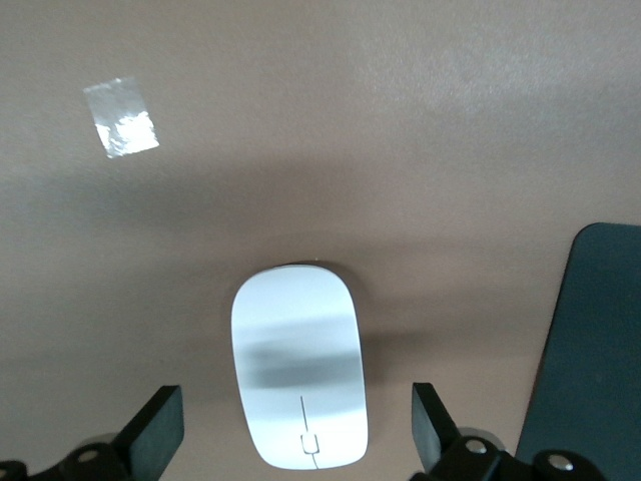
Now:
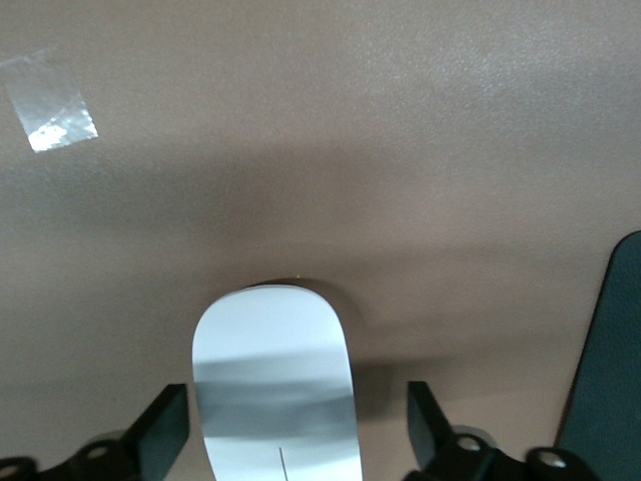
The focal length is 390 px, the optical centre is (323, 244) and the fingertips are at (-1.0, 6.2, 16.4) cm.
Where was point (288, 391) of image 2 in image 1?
[307, 352]
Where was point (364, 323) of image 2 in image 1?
[370, 297]
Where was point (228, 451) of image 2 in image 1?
[259, 400]
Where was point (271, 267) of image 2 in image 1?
[295, 250]
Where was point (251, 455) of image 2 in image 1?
[278, 403]
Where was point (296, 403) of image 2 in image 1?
[315, 362]
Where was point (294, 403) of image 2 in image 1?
[313, 362]
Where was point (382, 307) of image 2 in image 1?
[384, 284]
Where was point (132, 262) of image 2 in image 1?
[182, 246]
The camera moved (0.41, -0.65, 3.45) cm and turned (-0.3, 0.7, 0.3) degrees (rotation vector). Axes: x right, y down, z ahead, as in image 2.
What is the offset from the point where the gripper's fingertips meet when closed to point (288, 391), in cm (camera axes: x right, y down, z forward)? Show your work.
Same point in image 1: (307, 352)
Lens distortion: small
Without the rotation = (307, 352) rotated by (0.3, -0.7, -0.3) degrees = (303, 350)
Parallax in y = 350 − 391 = -41 px
Pixels from centre = 350 − 244 = 106 px
Depth = (focal length × move down − pixels from centre × move ahead) / parallax = (390 × (-0.65) − 106 × 3.45) / (-41) = (-253.5 − 365.7) / (-41) = -619.2 / (-41) = 15.1 cm
Right of the camera = (x − centre x) × depth / focal length = (288 − 323) × 15.1 / 390 = -1.4 cm
Down from the camera = (y − centre y) × depth / focal length = (391 − 244) × 15.1 / 390 = 5.7 cm
Offset = (right, down, depth) − fingertips = (-1.4, 5.7, 15.1) − (-1.0, 6.2, 16.4) = (-0.4, -0.5, -1.3) cm
Between the fingers? yes
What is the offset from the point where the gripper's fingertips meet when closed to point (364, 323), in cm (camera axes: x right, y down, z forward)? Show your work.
Same point in image 1: (370, 297)
Lens distortion: small
Without the rotation = (370, 297) rotated by (0.3, -0.7, -0.3) degrees = (365, 295)
Parallax in y = 295 − 323 = -28 px
Pixels from centre = 295 − 244 = 51 px
Depth = (focal length × move down − pixels from centre × move ahead) / parallax = (390 × (-0.65) − 51 × 3.45) / (-28) = (-253.5 − 175.95) / (-28) = -429.45 / (-28) = 15.3 cm
Right of the camera = (x − centre x) × depth / focal length = (364 − 323) × 15.3 / 390 = 1.6 cm
Down from the camera = (y − centre y) × depth / focal length = (323 − 244) × 15.3 / 390 = 3.1 cm
Offset = (right, down, depth) − fingertips = (1.6, 3.1, 15.3) − (-1.0, 6.2, 16.4) = (2.6, -3.1, -1.1) cm
Between the fingers? no
